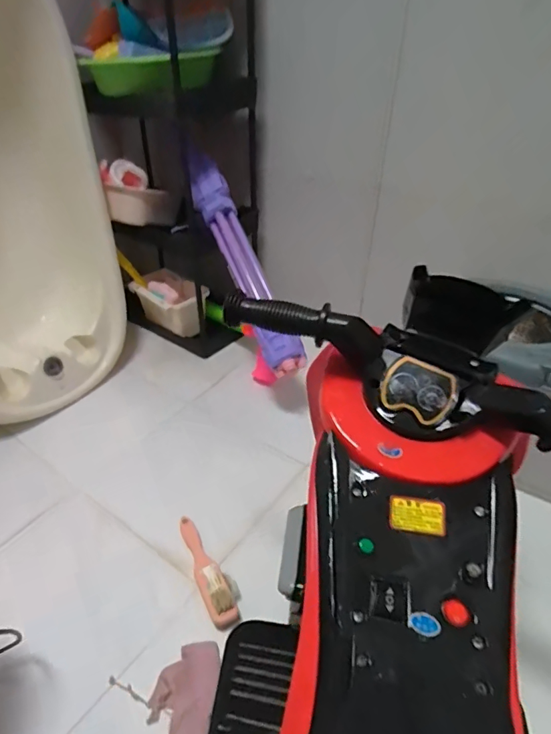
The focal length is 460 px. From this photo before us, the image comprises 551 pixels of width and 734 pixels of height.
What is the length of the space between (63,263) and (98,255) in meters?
0.10

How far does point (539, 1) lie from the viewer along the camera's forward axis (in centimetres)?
69.6

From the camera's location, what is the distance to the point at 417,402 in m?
0.40

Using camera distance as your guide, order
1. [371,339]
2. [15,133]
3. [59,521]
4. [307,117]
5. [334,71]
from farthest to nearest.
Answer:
1. [307,117]
2. [334,71]
3. [15,133]
4. [59,521]
5. [371,339]

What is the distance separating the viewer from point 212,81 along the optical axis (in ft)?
2.93

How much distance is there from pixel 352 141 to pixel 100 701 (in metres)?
1.31

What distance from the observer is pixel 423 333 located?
49.0cm

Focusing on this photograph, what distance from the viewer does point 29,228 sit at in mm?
1093

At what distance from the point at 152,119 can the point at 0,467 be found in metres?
0.76

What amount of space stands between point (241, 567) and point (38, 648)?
294 millimetres

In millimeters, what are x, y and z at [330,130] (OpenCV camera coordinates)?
(133, -600, 1223)

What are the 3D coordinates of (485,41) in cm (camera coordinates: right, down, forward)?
(31.5, -49.8, 76.9)

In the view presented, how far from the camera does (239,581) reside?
663 mm

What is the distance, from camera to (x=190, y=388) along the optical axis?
1.02m

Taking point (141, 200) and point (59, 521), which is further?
point (141, 200)

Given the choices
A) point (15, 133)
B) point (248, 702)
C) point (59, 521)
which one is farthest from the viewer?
point (15, 133)

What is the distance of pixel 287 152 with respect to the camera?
4.189 feet

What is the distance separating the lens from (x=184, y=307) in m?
1.09

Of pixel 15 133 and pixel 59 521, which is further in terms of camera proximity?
pixel 15 133

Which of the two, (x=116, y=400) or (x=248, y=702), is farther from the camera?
(x=116, y=400)

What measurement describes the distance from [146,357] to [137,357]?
21 millimetres

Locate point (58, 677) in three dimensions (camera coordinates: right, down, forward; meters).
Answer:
(-0.278, 0.398, 0.552)

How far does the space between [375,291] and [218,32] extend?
2.004ft
